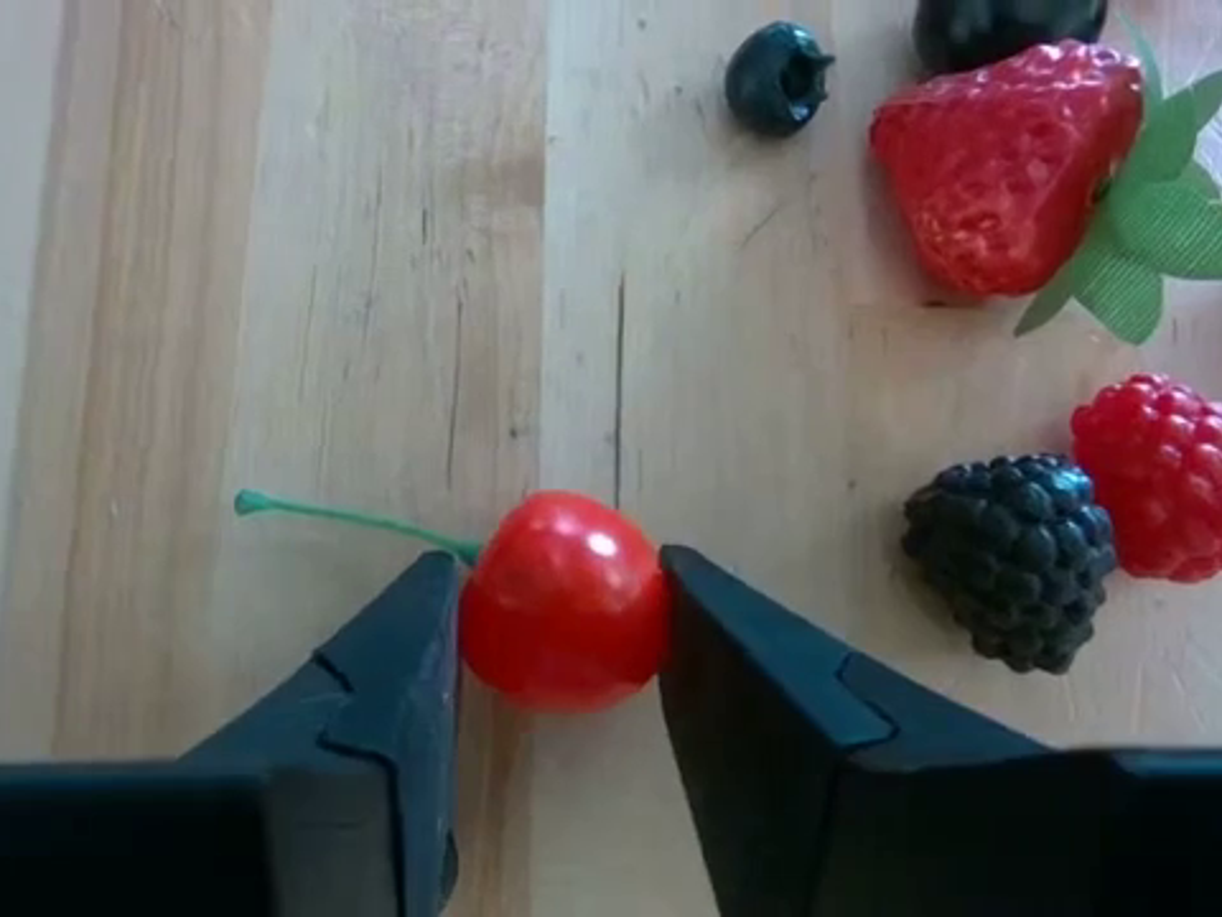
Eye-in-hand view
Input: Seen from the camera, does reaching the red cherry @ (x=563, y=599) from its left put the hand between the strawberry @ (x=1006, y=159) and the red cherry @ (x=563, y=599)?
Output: No
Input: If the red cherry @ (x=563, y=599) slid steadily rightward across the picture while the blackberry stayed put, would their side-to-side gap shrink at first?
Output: Yes
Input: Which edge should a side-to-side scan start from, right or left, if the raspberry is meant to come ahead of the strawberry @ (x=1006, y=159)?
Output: Right
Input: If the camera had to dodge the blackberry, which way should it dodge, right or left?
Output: Left
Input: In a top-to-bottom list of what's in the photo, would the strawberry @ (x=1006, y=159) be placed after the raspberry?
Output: No
